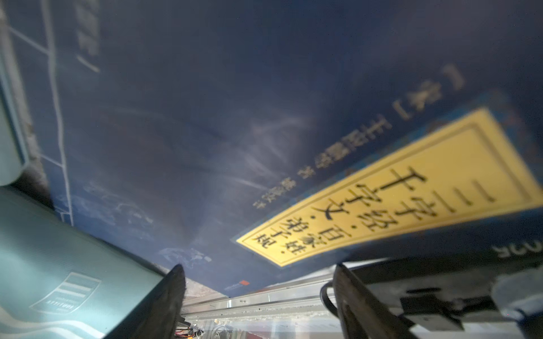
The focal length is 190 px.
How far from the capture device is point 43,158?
78 millimetres

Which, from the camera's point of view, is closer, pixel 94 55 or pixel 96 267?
pixel 94 55

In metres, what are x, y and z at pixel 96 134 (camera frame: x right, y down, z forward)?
(-0.053, -0.010, 0.062)

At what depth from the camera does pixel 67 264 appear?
11.6 centimetres

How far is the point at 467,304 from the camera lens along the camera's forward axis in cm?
8.6

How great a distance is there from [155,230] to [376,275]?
0.361ft

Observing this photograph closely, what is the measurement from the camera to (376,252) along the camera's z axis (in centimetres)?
7.7

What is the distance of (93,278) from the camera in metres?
0.131

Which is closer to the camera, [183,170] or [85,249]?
[183,170]

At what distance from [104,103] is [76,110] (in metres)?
0.012

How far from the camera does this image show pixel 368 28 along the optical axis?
0.107 ft

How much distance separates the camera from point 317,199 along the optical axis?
0.206 feet

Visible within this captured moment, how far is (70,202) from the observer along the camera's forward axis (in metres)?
0.101

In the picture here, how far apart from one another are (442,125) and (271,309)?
0.739ft

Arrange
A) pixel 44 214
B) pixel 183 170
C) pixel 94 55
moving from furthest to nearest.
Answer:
pixel 44 214 > pixel 183 170 > pixel 94 55

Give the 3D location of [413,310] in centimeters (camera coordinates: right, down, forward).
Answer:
(7.7, 6.7, 9.3)

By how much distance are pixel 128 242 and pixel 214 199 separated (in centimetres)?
8.7

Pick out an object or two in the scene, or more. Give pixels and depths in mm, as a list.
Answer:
- navy book (206, 117): 51 mm
